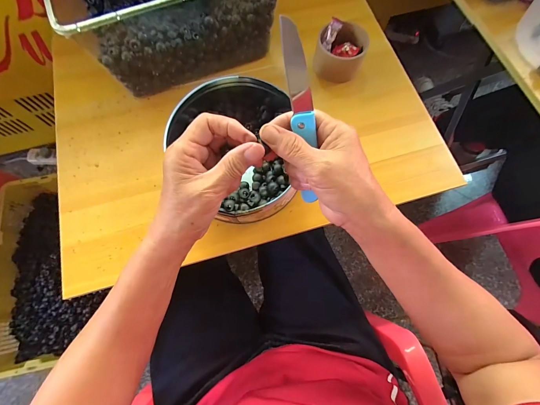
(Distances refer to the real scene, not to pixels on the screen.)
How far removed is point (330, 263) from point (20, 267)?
78.4 cm

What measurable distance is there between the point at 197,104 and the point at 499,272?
1.073 meters

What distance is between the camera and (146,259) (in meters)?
0.230

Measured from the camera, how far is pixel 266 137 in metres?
0.227

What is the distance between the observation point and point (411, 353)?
36.9 centimetres

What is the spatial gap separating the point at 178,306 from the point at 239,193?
0.240 meters

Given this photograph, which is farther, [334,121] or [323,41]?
[323,41]

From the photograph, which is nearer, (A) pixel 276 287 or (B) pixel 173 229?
(B) pixel 173 229

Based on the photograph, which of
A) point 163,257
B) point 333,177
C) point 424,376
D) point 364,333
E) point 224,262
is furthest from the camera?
point 224,262

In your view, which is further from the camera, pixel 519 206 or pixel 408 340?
pixel 519 206

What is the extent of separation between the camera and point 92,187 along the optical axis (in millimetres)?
381

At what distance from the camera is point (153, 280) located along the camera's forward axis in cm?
23.7

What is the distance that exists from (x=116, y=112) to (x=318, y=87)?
13.43 inches

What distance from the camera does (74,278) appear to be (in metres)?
0.343

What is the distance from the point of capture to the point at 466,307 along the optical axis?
248mm

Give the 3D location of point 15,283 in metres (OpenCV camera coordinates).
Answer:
(-0.648, 0.207, 0.648)

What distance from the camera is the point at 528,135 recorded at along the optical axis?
59.7 cm

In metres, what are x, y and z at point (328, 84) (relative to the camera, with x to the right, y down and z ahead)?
(0.101, -0.204, 0.440)

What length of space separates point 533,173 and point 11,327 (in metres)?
1.307

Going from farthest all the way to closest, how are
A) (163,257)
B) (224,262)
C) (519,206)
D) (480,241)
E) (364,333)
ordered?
(480,241)
(519,206)
(224,262)
(364,333)
(163,257)

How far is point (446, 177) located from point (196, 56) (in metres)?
0.426

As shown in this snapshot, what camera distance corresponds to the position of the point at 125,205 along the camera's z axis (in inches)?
15.06

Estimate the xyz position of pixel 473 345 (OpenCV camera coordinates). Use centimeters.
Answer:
(19.9, 13.9, 24.7)
